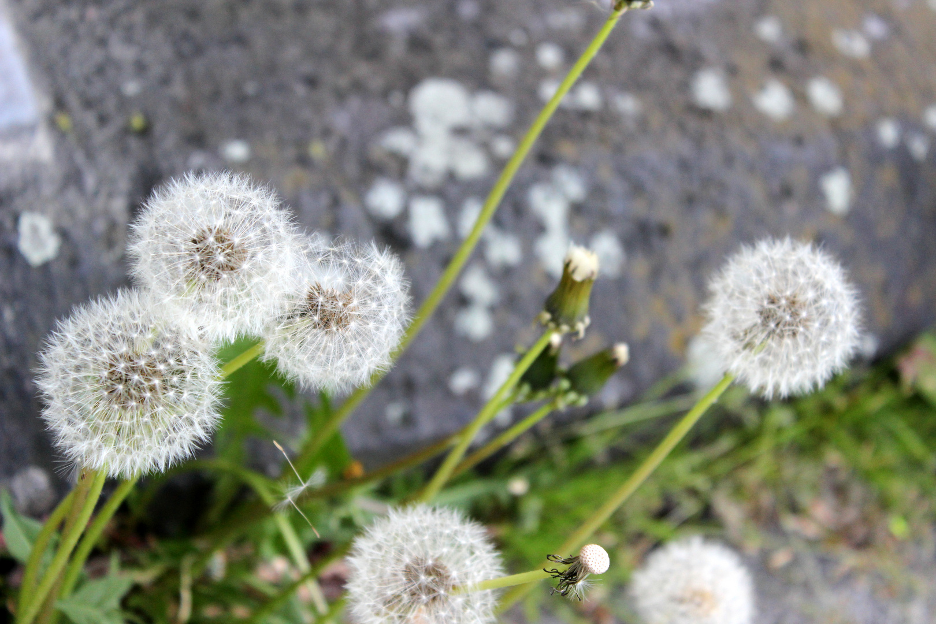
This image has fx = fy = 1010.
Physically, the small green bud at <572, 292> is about 2.2 cm in length.
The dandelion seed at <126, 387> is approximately 4.1 cm in width.
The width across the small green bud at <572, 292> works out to 0.9 cm.
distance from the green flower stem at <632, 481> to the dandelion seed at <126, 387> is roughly 12.6 cm
